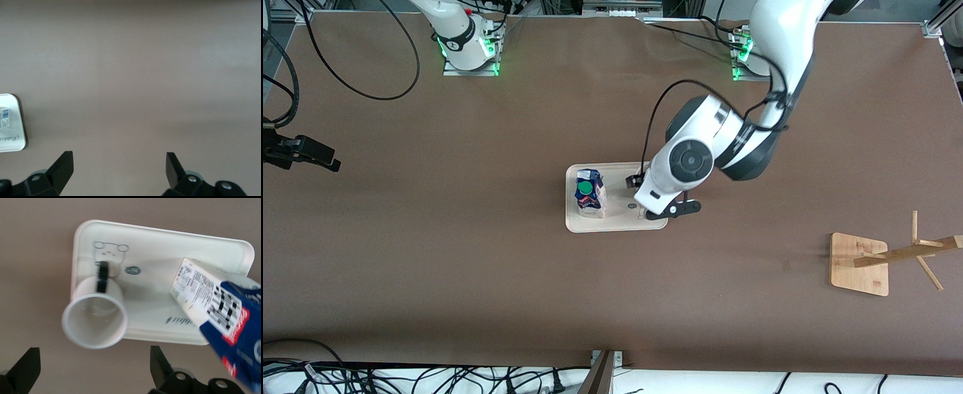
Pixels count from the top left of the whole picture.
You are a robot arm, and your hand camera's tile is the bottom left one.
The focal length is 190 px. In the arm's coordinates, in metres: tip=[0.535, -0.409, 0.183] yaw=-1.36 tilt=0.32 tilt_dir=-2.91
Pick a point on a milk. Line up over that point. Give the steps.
Milk: pixel (222, 312)
Going straight down, the gripper lands at: (99, 296)
Error right in the image ~ 0.152 m
Error up in the image ~ -0.008 m
Image right, in the arm's axes = (cos(yaw), sin(yaw)) = (cos(-1.36), sin(-1.36)) = (0.209, -0.978)
Image up, in the arm's axes = (-sin(yaw), cos(yaw)) = (0.978, 0.209)
Move = error right * image right + error up * image up = 0.152 * (0.209, -0.978) + (-0.008) * (0.978, 0.209) = (0.024, -0.150) m
Target = tip + move = (0.535, -0.409) + (0.024, -0.150) = (0.559, -0.559) m
Distance to move = sqrt(0.024**2 + (-0.150)**2) = 0.152 m
Lined up before moving (within 0.02 m)? 0.152 >= 0.02, so no
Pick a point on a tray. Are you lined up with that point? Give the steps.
Tray: pixel (154, 249)
Going straight down, the gripper lands at: (99, 296)
Error right in the image ~ 0.093 m
Error up in the image ~ 0.042 m
Image right, in the arm's axes = (cos(yaw), sin(yaw)) = (cos(-1.36), sin(-1.36)) = (0.209, -0.978)
Image up, in the arm's axes = (-sin(yaw), cos(yaw)) = (0.978, 0.209)
Move = error right * image right + error up * image up = 0.093 * (0.209, -0.978) + 0.042 * (0.978, 0.209) = (0.061, -0.082) m
Target = tip + move = (0.535, -0.409) + (0.061, -0.082) = (0.596, -0.491) m
Distance to move = sqrt(0.061**2 + (-0.082)**2) = 0.102 m
Lined up (within 0.02 m)? 0.102 >= 0.02, so no
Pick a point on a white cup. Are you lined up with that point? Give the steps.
White cup: pixel (94, 321)
Going straight down, the gripper lands at: (99, 296)
Error right in the image ~ -0.015 m
Error up in the image ~ -0.088 m
Image right, in the arm's axes = (cos(yaw), sin(yaw)) = (cos(-1.36), sin(-1.36)) = (0.209, -0.978)
Image up, in the arm's axes = (-sin(yaw), cos(yaw)) = (0.978, 0.209)
Move = error right * image right + error up * image up = -0.015 * (0.209, -0.978) + (-0.088) * (0.978, 0.209) = (-0.089, -0.004) m
Target = tip + move = (0.535, -0.409) + (-0.089, -0.004) = (0.446, -0.413) m
Distance to move = sqrt((-0.089)**2 + (-0.004)**2) = 0.089 m
Lined up (within 0.02 m)? 0.089 >= 0.02, so no
